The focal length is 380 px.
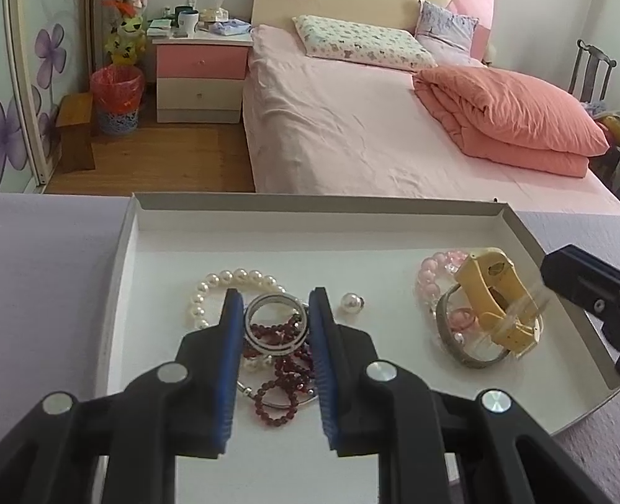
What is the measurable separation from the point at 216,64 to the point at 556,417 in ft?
5.919

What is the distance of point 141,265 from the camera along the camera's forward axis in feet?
0.780

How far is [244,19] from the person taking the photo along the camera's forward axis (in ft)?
5.745

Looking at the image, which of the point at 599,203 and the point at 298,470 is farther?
the point at 599,203

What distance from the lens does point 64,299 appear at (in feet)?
0.680

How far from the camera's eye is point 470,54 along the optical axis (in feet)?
6.610

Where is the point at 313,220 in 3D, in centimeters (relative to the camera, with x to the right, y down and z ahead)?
(0.3, -2.4, 28.8)

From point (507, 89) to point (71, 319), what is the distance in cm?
136.3

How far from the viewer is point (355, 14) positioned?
1.790m

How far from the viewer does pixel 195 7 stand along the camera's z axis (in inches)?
64.55

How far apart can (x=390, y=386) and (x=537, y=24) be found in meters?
3.068

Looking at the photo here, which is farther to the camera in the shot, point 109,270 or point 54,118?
point 54,118

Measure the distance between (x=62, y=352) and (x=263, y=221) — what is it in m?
0.166

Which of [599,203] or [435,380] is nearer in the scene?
[435,380]

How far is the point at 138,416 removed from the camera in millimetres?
62

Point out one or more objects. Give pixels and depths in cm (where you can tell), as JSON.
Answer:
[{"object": "white pearl bracelet", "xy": [215, 283]}, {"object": "silver bangle", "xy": [271, 306]}, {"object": "yellow watch", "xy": [488, 302], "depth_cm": 23.8}, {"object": "nightstand", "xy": [200, 76], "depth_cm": 161.5}, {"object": "pink bed", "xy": [372, 138], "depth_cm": 109.6}, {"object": "shallow white tray", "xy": [237, 486], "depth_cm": 15.9}]

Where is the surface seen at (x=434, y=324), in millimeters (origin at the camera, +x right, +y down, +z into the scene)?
(88, 52, 255)

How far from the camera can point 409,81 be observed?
1.556 metres
